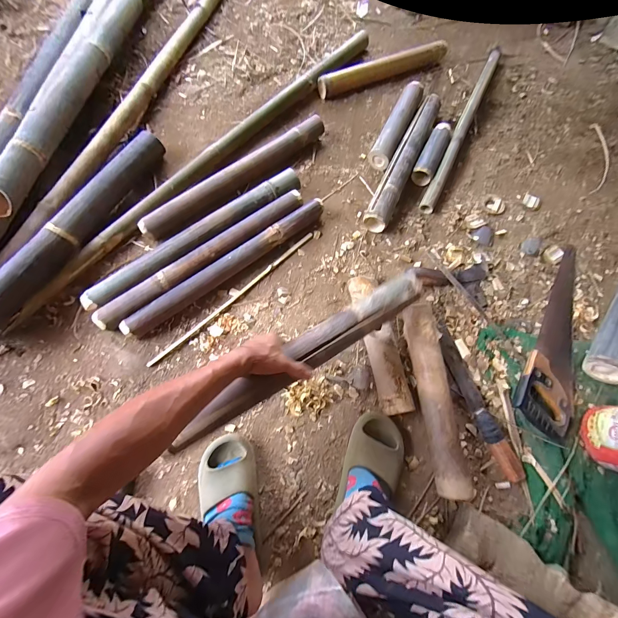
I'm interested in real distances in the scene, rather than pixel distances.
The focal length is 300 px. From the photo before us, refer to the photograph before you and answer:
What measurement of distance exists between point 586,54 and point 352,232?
3.593ft

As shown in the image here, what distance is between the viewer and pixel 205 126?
0.934m

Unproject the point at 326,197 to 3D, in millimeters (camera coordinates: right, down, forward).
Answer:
(50, -315, 844)

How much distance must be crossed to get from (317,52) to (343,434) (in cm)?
124.2

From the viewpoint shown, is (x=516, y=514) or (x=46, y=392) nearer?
(x=516, y=514)

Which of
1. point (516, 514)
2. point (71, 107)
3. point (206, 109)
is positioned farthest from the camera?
point (206, 109)

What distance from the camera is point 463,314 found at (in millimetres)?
716

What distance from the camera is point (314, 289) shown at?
745mm

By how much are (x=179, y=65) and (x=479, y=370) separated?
1.299 meters

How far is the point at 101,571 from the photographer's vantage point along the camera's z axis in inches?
12.60

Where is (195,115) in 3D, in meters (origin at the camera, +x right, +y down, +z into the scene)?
(-0.358, -0.612, 0.946)

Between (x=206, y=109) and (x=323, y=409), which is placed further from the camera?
(x=206, y=109)

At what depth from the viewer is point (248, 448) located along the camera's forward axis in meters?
0.598

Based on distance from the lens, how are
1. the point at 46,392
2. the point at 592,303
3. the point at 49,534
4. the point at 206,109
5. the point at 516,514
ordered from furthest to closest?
the point at 206,109, the point at 592,303, the point at 46,392, the point at 516,514, the point at 49,534

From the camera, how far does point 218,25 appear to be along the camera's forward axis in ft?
3.561

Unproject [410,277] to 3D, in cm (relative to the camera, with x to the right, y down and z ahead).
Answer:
(20.5, -6.4, 60.9)

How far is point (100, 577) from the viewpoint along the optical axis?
318 millimetres

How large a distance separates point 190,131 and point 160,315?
614 mm

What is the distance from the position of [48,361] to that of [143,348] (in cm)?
22.1

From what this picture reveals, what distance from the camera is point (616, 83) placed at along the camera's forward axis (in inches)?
38.62

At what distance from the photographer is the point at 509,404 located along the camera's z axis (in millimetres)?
650

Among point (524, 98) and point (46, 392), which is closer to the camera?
point (46, 392)

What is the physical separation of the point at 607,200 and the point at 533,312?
1.427ft
